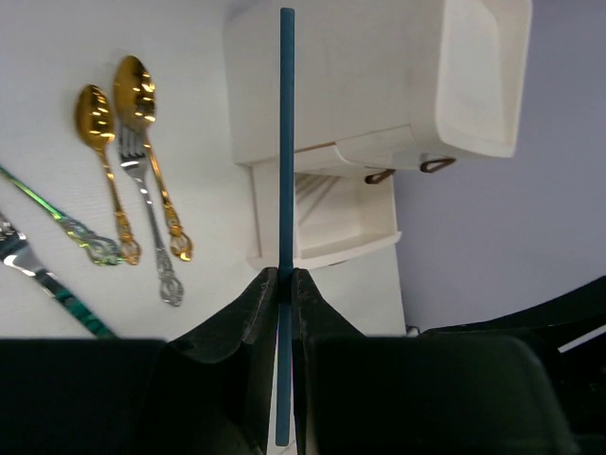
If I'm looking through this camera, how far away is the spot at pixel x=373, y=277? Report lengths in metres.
Around 0.689 metres.
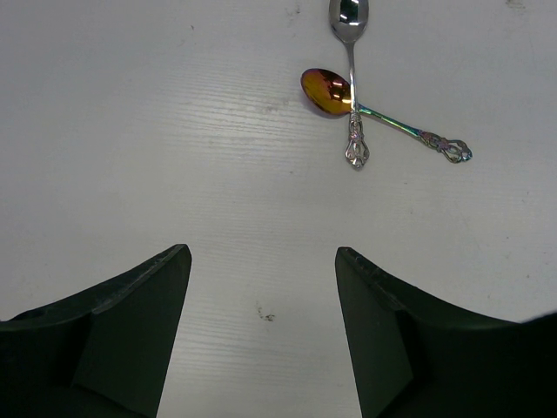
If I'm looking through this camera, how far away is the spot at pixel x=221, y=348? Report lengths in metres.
Around 0.300 metres.
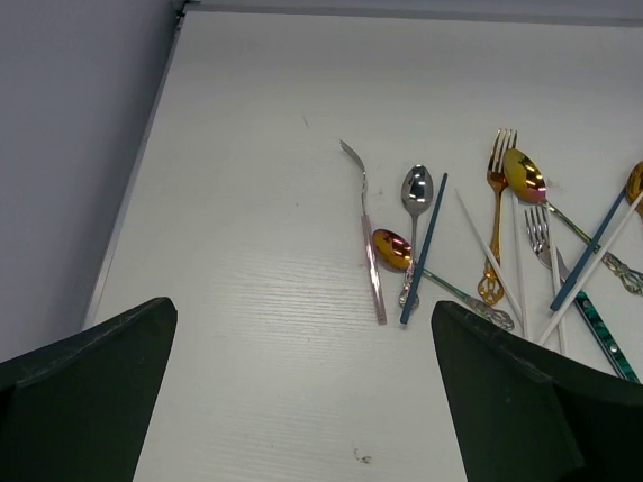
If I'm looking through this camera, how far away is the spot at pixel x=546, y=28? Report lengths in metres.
Around 0.588 metres.
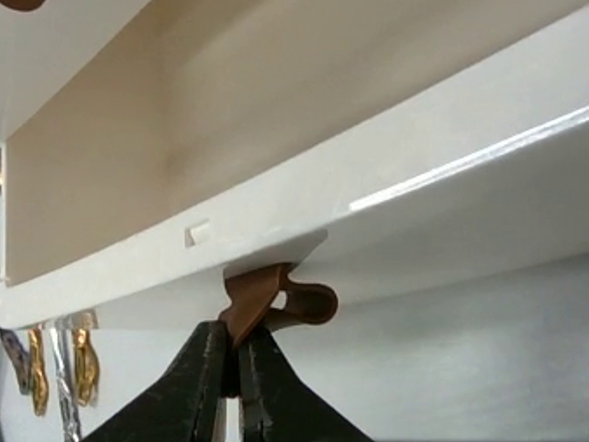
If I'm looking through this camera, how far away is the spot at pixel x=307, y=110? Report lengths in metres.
Around 0.225 metres.
